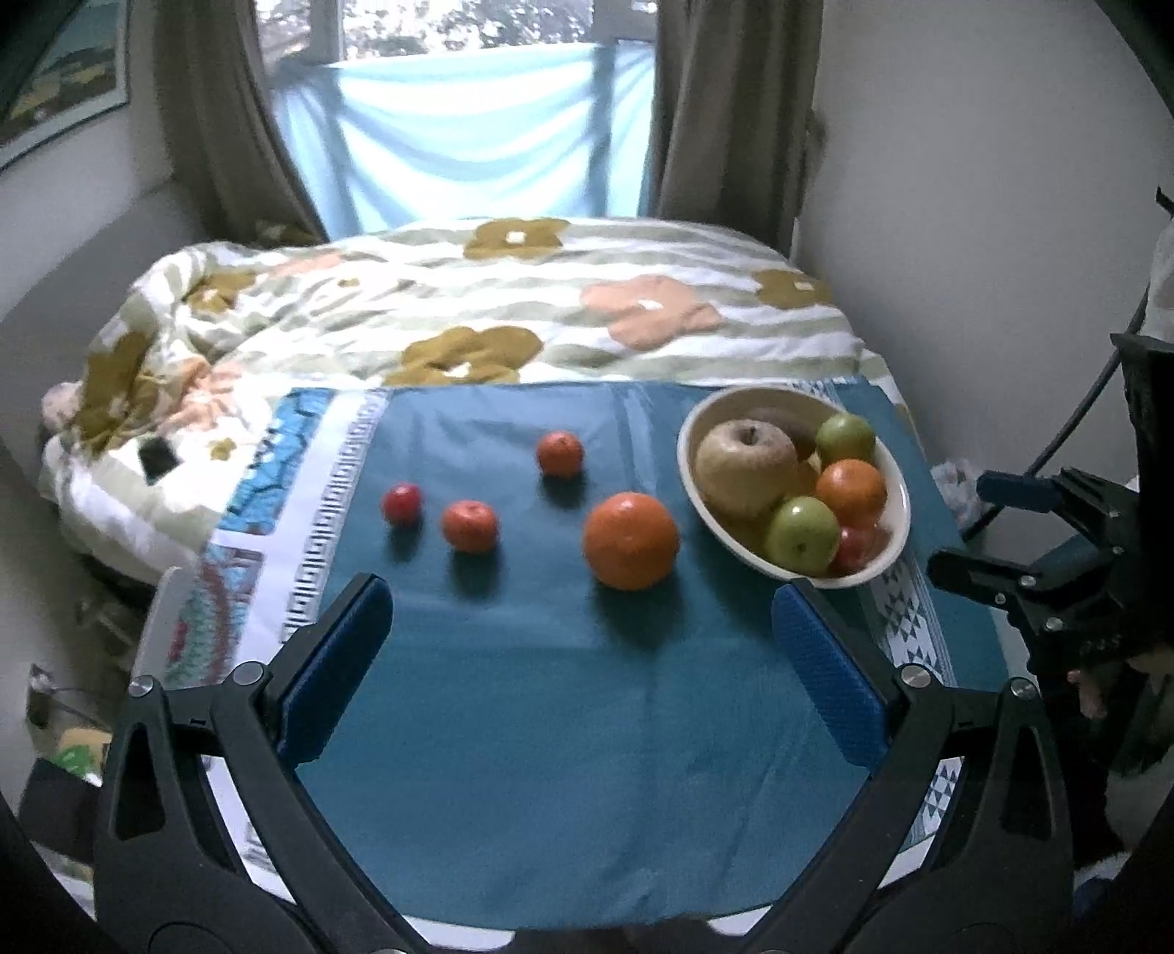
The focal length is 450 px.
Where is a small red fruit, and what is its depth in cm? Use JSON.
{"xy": [470, 521], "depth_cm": 28.4}
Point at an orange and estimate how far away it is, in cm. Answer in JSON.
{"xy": [629, 534], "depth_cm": 26.0}
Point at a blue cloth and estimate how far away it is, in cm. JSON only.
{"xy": [511, 130], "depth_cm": 122.8}
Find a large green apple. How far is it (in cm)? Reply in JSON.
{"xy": [800, 541], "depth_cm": 25.5}
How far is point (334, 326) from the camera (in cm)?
84.4
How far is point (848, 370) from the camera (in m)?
0.744
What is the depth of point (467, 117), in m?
1.170
